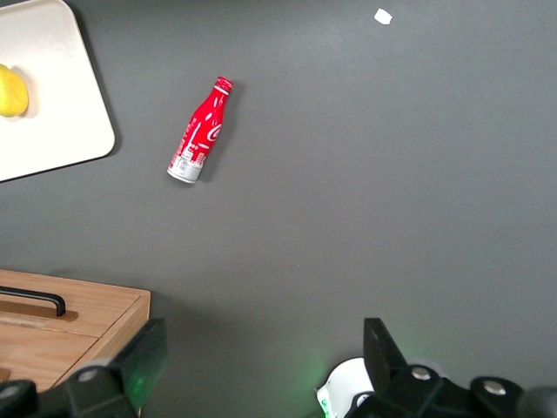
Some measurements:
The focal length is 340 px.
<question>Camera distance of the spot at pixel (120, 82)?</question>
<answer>The distance between the lens and the spot at pixel (120, 82) is 57.8 cm.</answer>
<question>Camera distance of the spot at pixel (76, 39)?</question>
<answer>The distance between the lens and the spot at pixel (76, 39) is 56.8 cm.</answer>
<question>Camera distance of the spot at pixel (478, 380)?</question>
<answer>The distance between the lens and the spot at pixel (478, 380) is 9.2 cm.</answer>
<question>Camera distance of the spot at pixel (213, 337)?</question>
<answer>The distance between the lens and the spot at pixel (213, 337) is 66.1 cm.</answer>
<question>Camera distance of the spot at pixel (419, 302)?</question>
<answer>The distance between the lens and the spot at pixel (419, 302) is 64.8 cm.</answer>
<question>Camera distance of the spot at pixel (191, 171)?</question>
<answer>The distance between the lens and the spot at pixel (191, 171) is 57.4 cm.</answer>
